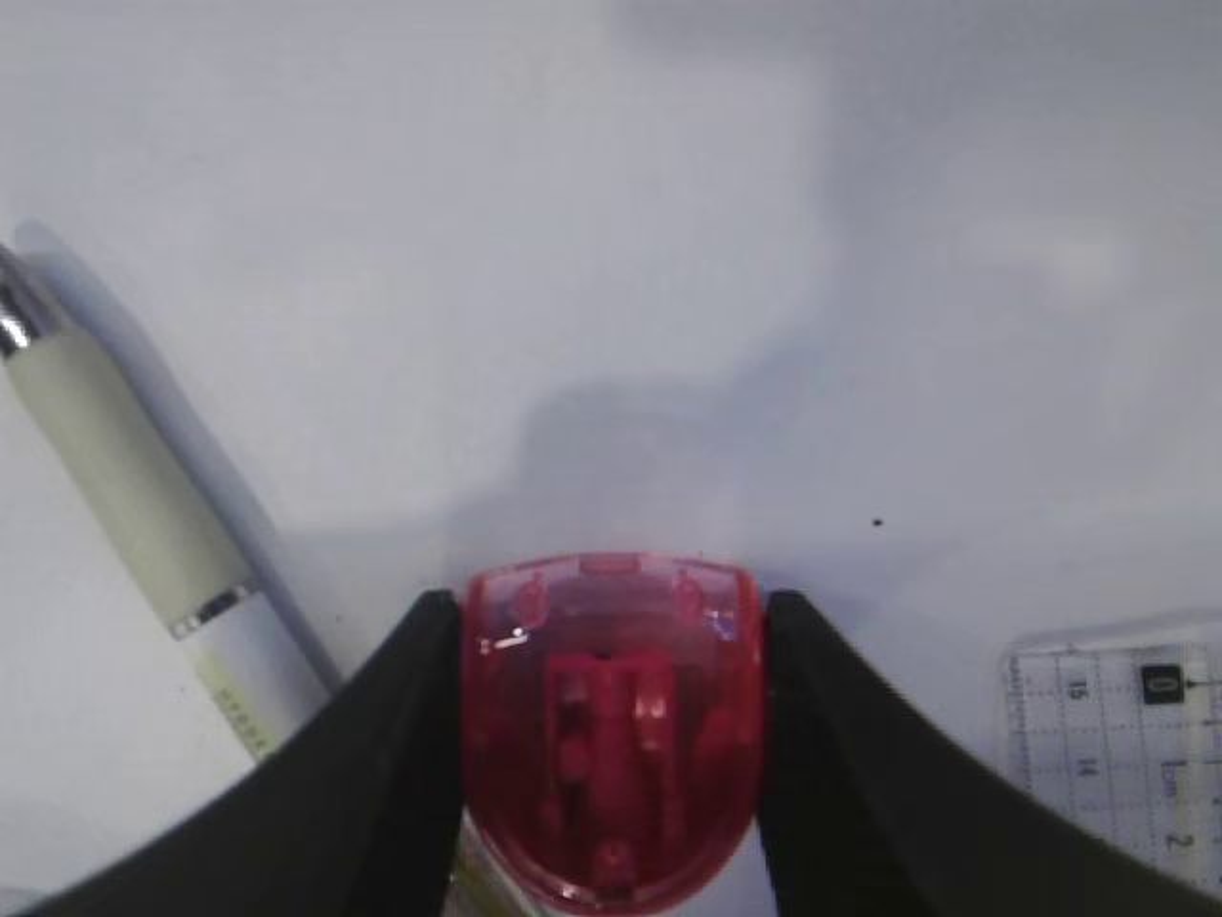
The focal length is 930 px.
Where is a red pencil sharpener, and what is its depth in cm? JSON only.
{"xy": [611, 719], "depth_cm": 10.5}
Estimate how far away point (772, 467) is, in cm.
12.4
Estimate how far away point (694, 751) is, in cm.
10.5
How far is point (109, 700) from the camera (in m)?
0.13
